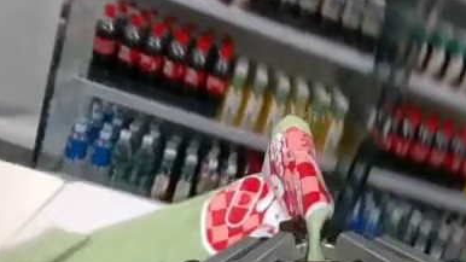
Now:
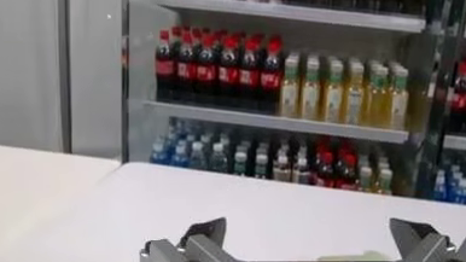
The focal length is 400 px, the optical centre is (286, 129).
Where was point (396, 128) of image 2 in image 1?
[327, 154]
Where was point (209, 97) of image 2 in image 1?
[148, 88]
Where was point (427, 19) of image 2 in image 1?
[376, 60]
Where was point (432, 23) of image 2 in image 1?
[380, 65]
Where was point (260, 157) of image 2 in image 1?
[190, 158]
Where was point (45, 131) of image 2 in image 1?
out of view
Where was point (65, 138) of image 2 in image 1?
out of view
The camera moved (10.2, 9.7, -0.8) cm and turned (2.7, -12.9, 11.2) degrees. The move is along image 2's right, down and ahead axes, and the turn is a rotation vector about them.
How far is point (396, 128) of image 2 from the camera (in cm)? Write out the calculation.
Match in image 1: (327, 154)
Lens distortion: small
Corrected for the turn = (327, 154) rotated by (-2.7, 12.9, -11.2) degrees = (428, 157)
Disparity in x = 428 - 396 = 32 px
Pixels from centre = 428 - 286 = 142 px
Depth = (focal length · move right - pixels from centre · move ahead) / disparity = (400 · 10.2 - 142 · (-0.8)) / 32 = (4080 - (-113.6)) / 32 = 4193.6 / 32 = 131.1 cm
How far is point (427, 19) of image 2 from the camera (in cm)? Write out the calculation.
Match in image 1: (376, 60)
Lens distortion: small
Corrected for the turn = (376, 60) rotated by (-2.7, 12.9, -11.2) degrees = (461, 48)
Disparity in x = 461 - 427 = 34 px
Pixels from centre = 461 - 286 = 175 px
Depth = (focal length · move right - pixels from centre · move ahead) / disparity = (400 · 10.2 - 175 · (-0.8)) / 34 = (4080 - (-140)) / 34 = 4220 / 34 = 124.1 cm
